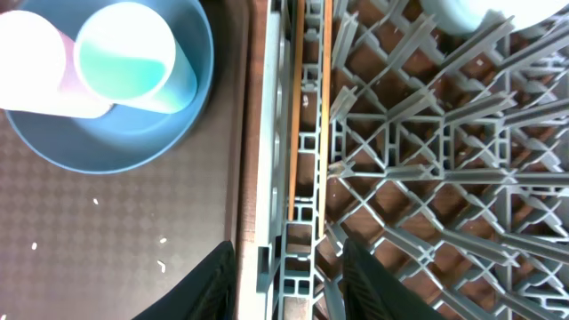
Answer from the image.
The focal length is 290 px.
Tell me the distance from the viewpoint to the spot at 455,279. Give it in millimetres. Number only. 271
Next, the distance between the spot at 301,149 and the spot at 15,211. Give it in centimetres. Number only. 30.8
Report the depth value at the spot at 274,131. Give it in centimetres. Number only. 19.6
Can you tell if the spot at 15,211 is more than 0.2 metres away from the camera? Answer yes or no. Yes.
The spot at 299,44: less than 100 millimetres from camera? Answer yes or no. No.
